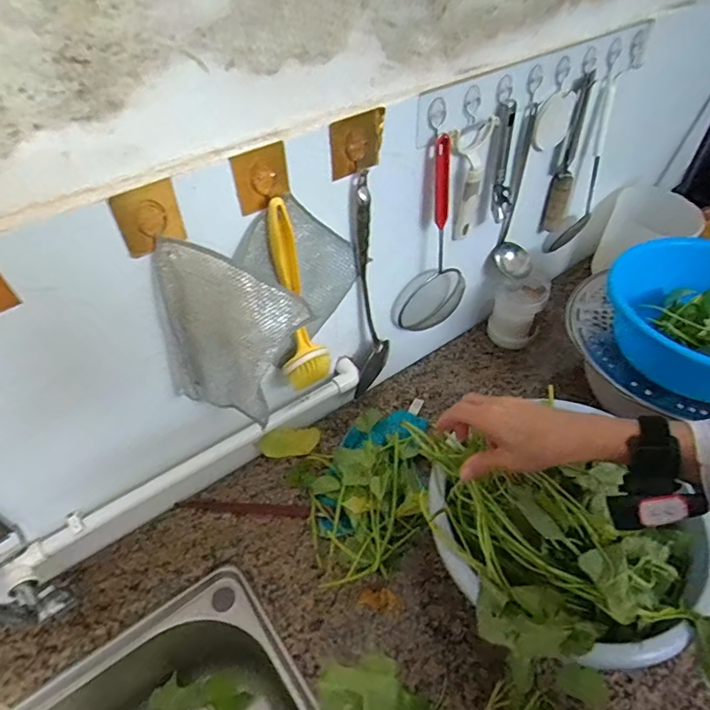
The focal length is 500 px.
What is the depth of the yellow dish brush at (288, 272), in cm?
58.6
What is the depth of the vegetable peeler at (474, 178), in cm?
68.3
